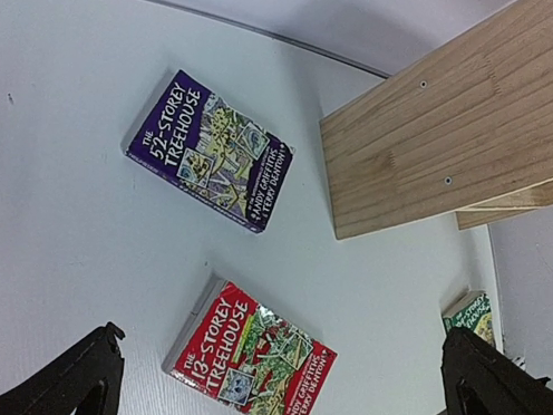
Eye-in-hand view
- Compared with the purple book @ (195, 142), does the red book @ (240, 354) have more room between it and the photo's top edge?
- Yes
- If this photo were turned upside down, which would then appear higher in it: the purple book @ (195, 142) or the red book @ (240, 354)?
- The red book
